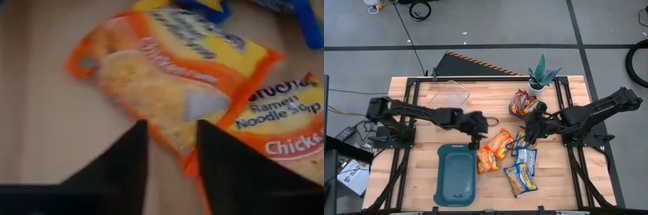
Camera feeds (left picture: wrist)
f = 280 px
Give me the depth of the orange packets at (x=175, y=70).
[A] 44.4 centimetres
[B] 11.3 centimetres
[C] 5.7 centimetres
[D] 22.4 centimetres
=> [D]
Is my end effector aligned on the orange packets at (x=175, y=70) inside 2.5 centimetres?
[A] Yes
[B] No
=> [A]
